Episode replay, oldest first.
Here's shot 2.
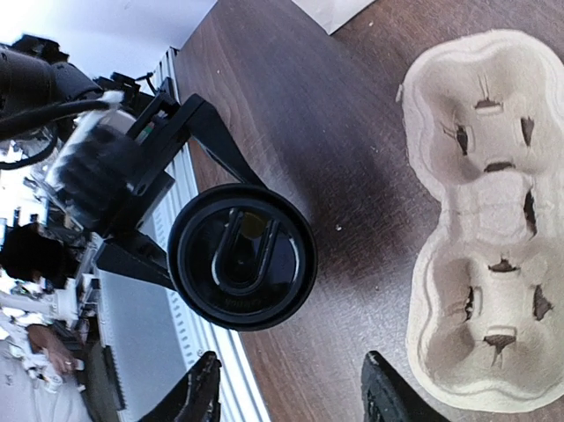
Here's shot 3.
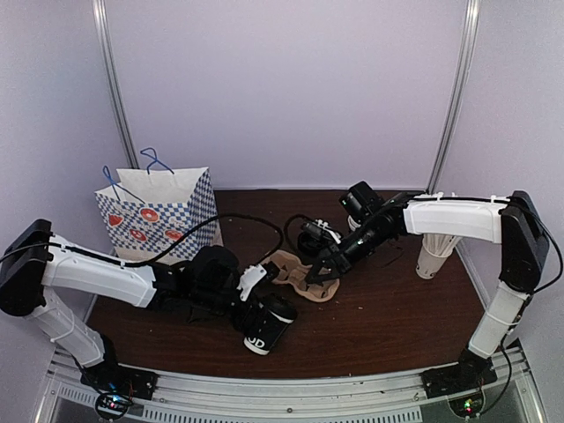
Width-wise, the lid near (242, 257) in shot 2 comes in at 0.084 m.
